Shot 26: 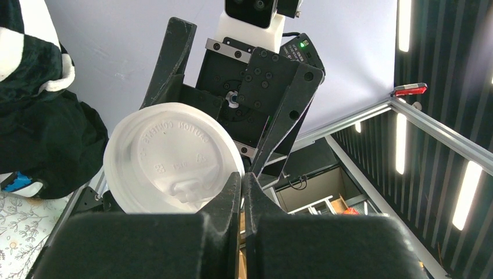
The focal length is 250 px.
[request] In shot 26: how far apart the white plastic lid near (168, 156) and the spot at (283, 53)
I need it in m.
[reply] 0.184
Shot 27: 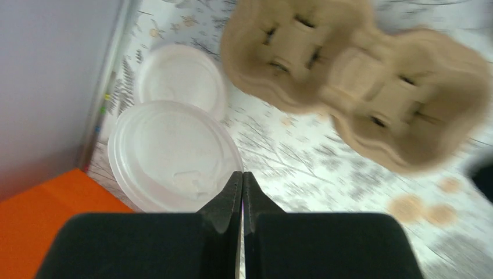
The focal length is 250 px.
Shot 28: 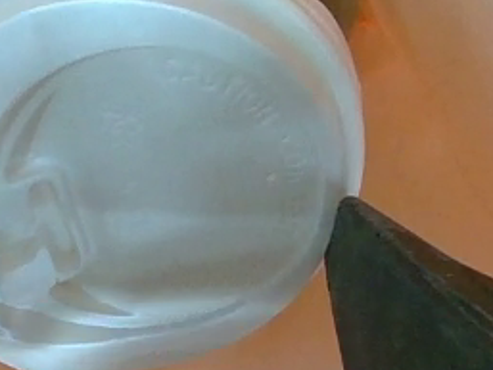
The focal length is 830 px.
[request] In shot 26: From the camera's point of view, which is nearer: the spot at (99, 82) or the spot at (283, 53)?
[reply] spot at (283, 53)
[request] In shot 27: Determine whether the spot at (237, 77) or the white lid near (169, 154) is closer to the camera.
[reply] white lid near (169, 154)
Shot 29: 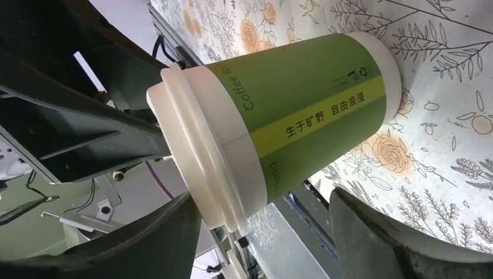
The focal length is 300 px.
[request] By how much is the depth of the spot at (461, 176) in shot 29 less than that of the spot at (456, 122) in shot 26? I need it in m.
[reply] 2.075
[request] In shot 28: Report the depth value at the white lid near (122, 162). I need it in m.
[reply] 0.134
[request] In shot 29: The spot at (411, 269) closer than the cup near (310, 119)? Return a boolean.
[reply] True
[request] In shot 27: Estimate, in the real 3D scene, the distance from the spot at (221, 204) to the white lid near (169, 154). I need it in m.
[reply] 0.072
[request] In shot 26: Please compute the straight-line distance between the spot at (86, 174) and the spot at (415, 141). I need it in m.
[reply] 3.429
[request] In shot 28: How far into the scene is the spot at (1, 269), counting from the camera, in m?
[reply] 0.139
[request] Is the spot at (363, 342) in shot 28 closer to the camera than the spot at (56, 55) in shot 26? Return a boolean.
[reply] True
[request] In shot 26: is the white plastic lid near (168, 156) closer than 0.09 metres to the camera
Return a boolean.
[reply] False
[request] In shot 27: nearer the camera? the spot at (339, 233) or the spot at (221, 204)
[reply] spot at (339, 233)
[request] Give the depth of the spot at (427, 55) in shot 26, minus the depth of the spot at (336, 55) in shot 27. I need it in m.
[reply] 2.064
